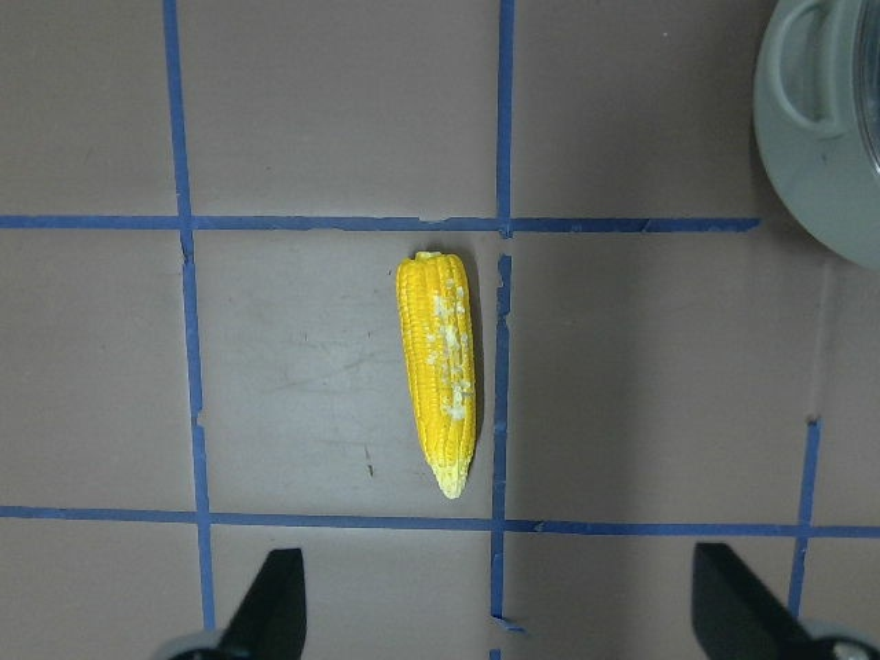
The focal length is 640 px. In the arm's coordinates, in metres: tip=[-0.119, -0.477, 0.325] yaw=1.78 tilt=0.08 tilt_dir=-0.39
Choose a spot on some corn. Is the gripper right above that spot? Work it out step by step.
Corn: at (432, 281)
Spot straight below the gripper: (479, 332)
Gap right in the picture: about -0.034 m
Gap up in the picture: about 0.044 m
Picture right, in the arm's axes = (cos(yaw), sin(yaw)) = (cos(1.78), sin(1.78)) = (-0.208, 0.978)
Picture up, in the arm's axes = (-sin(yaw), cos(yaw)) = (-0.978, -0.208)
Move = gap right * picture right + gap up * picture up = -0.034 * (-0.208, 0.978) + 0.044 * (-0.978, -0.208) = (-0.036, -0.042) m
New position = tip + move = (-0.119, -0.477) + (-0.036, -0.042) = (-0.155, -0.519) m
Distance to move = sqrt((-0.036)^2 + (-0.042)^2) = 0.055 m
Lined up (within 0.02 m)? 0.055 >= 0.02, so no
